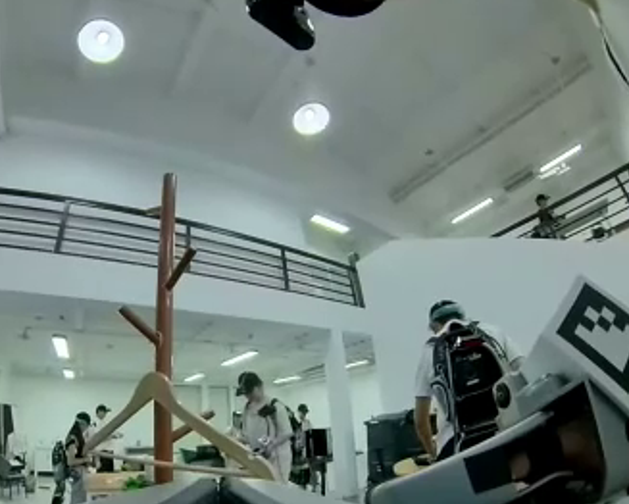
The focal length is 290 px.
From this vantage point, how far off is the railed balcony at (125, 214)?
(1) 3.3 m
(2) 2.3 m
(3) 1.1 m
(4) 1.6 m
(1)
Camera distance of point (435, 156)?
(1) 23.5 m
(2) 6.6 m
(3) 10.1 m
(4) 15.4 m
(2)
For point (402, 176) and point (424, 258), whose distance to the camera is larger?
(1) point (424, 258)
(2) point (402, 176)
(2)
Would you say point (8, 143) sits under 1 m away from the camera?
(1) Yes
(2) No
(2)
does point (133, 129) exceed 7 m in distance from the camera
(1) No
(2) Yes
(1)
